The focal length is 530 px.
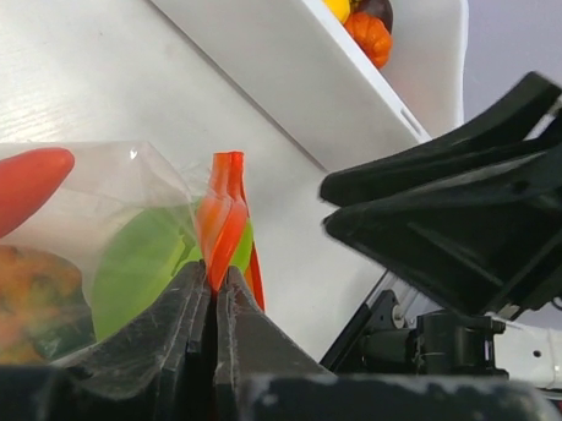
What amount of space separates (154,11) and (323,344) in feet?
1.239

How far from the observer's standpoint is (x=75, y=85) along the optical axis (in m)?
0.397

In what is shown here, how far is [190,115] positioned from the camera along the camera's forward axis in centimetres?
48.6

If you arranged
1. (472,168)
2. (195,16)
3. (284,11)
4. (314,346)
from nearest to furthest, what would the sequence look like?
1. (472,168)
2. (284,11)
3. (195,16)
4. (314,346)

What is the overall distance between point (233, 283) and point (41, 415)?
0.307 feet

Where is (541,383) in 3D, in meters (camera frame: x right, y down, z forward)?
(0.235, 0.157, 0.501)

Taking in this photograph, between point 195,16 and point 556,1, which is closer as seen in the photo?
point 195,16

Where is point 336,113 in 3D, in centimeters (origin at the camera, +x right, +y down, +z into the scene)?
(5.2, -9.4, 52.1)

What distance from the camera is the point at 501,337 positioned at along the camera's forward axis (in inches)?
20.69

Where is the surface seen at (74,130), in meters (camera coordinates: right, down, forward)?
(-0.156, -0.061, 0.388)

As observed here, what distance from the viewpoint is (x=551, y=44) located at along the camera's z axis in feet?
2.306

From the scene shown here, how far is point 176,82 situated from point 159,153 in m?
0.076

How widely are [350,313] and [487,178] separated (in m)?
0.414

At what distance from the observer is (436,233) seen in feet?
0.793

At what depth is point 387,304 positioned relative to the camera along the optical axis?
2.204ft

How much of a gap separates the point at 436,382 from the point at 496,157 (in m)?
0.254

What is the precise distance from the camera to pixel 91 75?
0.409 meters

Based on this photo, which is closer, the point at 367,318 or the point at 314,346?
the point at 314,346

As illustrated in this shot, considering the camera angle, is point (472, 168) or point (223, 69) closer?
point (472, 168)

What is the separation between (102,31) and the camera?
42.5cm

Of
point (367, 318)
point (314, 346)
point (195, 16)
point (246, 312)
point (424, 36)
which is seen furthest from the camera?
point (424, 36)

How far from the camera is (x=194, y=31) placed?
0.480 m

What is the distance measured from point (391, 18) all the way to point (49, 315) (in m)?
0.576
